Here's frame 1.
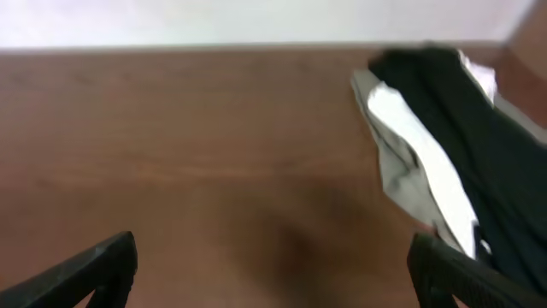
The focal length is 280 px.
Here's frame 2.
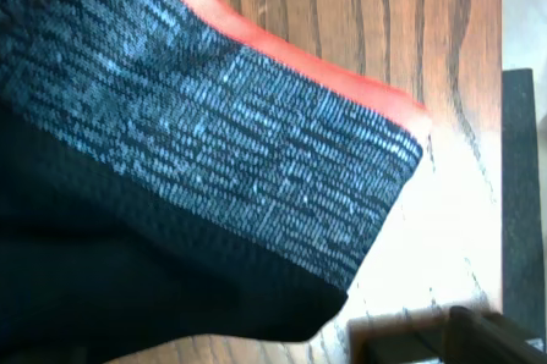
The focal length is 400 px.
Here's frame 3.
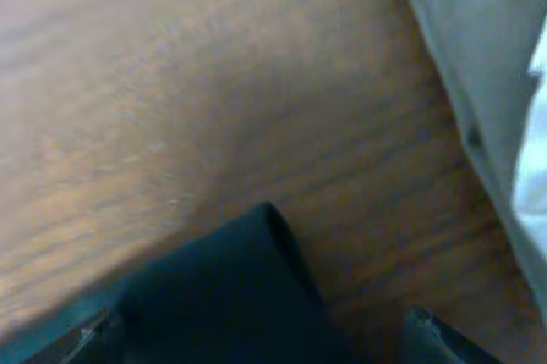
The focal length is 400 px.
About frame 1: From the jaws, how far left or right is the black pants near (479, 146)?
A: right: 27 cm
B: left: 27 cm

A

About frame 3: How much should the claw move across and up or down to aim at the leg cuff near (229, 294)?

Left: 1 cm and up: 0 cm.

